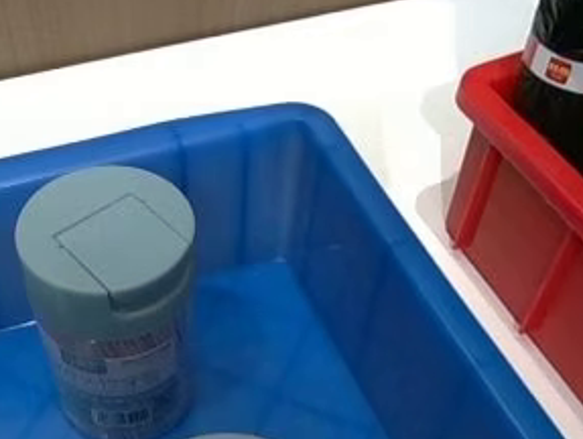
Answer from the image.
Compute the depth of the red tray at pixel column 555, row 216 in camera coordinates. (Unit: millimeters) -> 276 millimeters.
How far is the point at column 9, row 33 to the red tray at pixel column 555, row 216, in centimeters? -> 26.6 centimeters.
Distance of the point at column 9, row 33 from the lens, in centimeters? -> 38.7 centimeters.
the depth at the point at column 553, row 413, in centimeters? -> 28.8 centimeters.
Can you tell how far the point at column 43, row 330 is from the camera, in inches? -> 8.5 inches.
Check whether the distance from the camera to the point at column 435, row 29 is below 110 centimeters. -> Yes.
